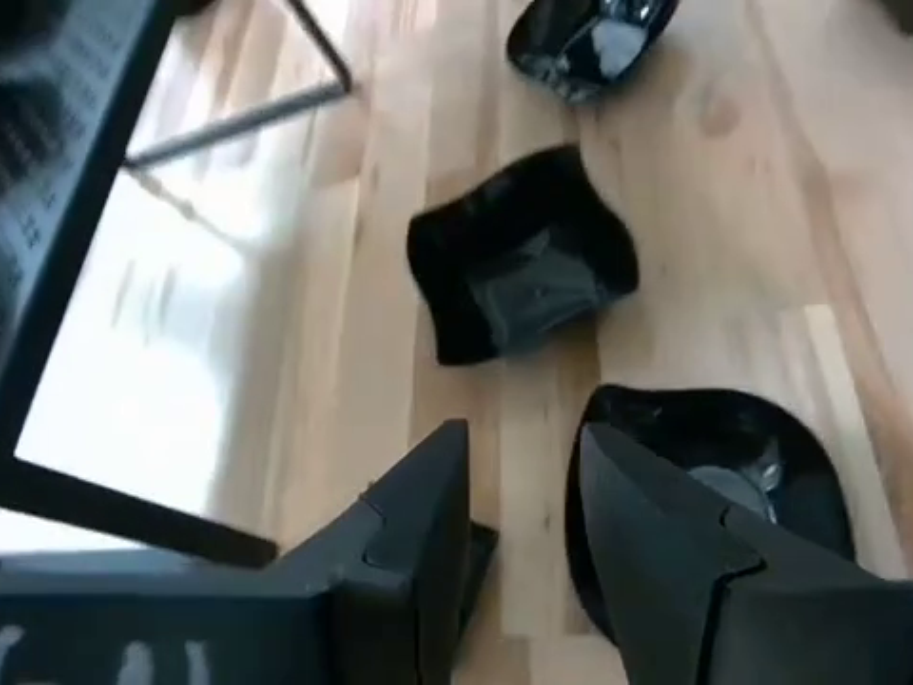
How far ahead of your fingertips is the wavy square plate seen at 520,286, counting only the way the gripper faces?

Looks like 18.8 centimeters.

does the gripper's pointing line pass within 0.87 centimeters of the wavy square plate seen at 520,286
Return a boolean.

False

